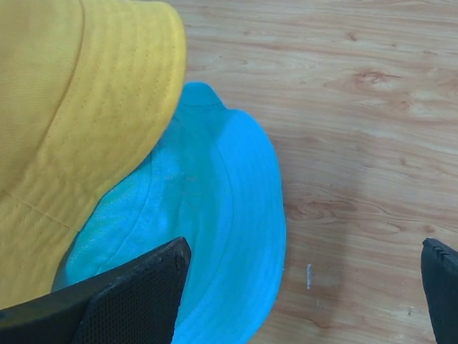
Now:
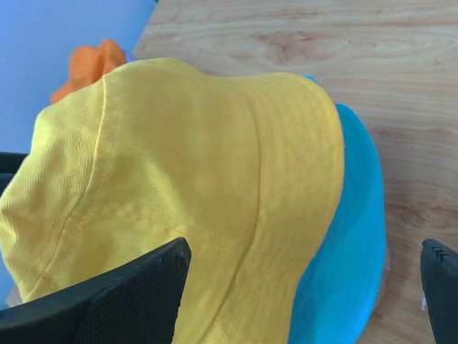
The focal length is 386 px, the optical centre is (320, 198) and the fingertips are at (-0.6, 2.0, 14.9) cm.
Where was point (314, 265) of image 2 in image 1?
[222, 255]
